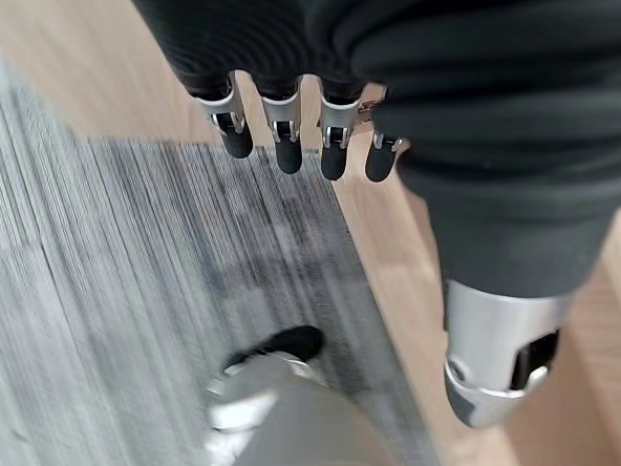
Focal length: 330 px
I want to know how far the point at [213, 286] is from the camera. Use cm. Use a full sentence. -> The camera is separated from the point at [213, 286] by 54.1 centimetres.
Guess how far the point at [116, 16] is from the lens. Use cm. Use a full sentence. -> Along the camera's viewing axis, the point at [116, 16] is 14.9 centimetres out.
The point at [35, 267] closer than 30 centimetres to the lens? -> nope
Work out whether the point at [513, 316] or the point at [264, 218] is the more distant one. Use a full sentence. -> In terms of distance to the camera, between the point at [513, 316] and the point at [264, 218] the larger belongs to the point at [264, 218].
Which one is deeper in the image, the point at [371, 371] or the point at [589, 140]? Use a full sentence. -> Between the point at [589, 140] and the point at [371, 371], the one lying at greater depth is the point at [371, 371].
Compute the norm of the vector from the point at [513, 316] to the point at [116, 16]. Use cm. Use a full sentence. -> In the real scene, the point at [513, 316] and the point at [116, 16] are separated by 18.7 centimetres, point to point.
